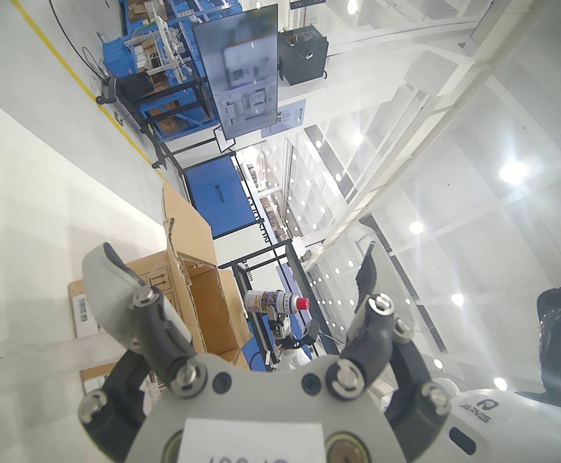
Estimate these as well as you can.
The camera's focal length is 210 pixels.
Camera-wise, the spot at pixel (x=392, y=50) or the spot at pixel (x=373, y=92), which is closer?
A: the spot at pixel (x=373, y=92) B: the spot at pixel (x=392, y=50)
B
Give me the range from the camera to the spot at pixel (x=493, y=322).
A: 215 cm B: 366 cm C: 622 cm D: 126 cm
B
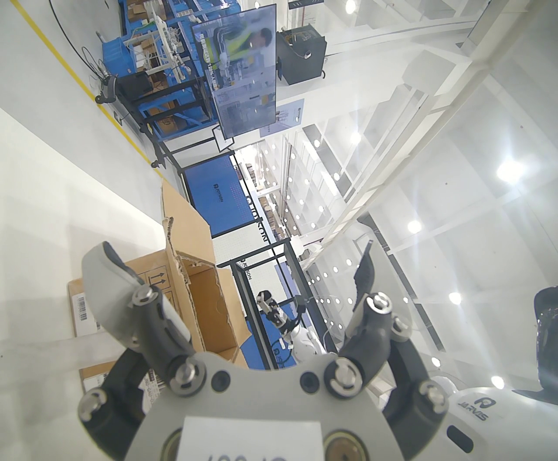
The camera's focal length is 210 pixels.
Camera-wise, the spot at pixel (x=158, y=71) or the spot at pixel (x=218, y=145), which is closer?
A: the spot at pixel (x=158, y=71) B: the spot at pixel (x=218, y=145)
A
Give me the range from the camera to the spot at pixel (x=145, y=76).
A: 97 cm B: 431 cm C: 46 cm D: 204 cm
D
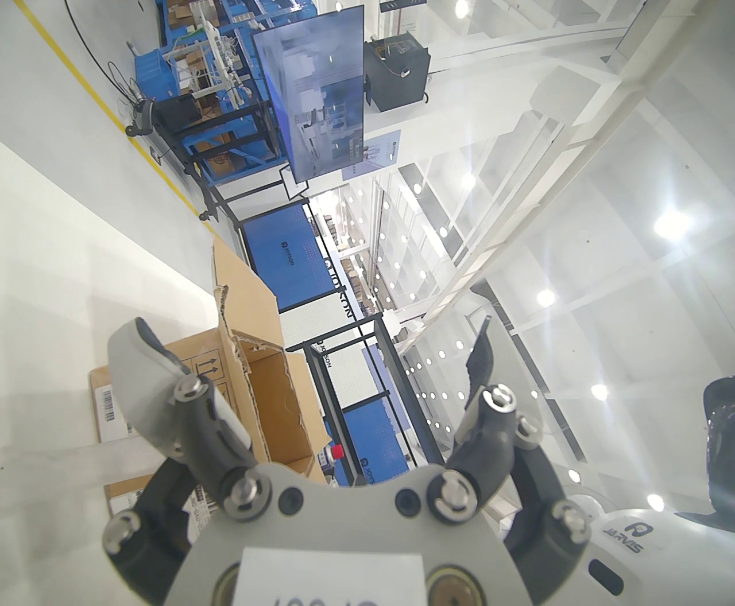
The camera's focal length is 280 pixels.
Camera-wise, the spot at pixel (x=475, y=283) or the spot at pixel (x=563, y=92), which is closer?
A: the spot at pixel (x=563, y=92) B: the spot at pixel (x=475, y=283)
A
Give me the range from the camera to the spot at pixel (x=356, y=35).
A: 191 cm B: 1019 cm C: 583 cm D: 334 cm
A
